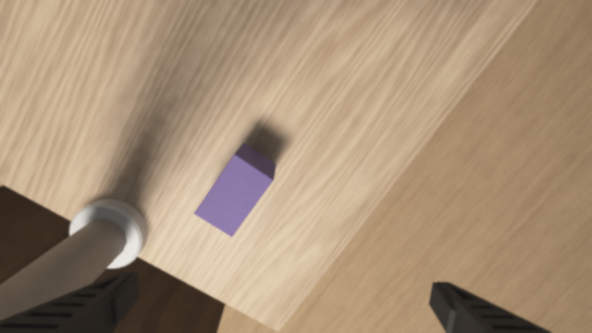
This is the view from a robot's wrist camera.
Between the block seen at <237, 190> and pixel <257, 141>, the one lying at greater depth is pixel <257, 141>.
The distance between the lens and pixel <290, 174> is 16 inches.
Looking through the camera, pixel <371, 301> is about 47 inches away.
